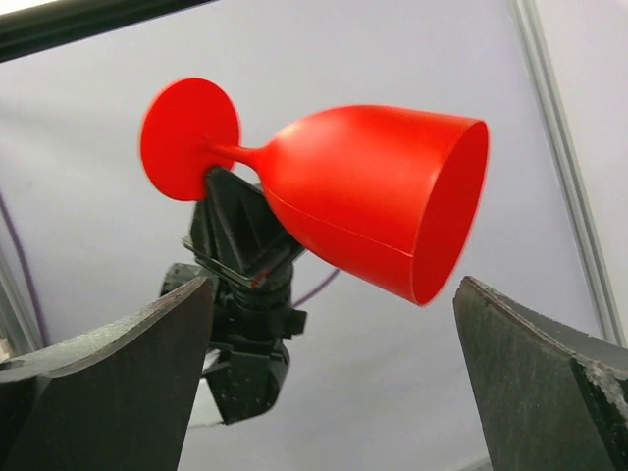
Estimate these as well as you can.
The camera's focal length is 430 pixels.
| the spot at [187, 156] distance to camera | 10.2 inches |
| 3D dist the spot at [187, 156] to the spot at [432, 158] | 6.4 inches |
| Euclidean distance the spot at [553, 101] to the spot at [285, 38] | 19.9 inches |
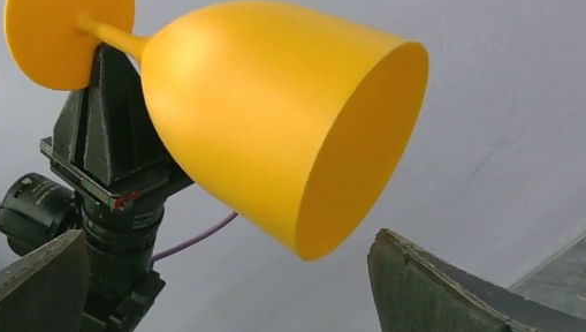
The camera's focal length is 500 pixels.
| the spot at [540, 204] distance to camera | 32.7 inches |
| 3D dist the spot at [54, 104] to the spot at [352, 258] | 19.8 inches |
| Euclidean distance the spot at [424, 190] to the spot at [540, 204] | 7.6 inches |
